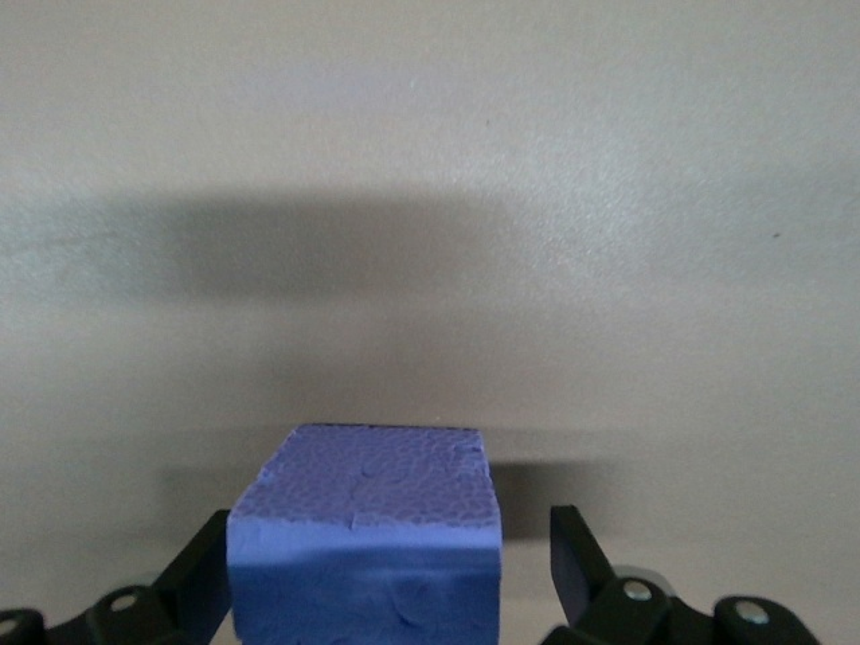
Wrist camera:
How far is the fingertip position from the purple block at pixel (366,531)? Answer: 5.8 cm.
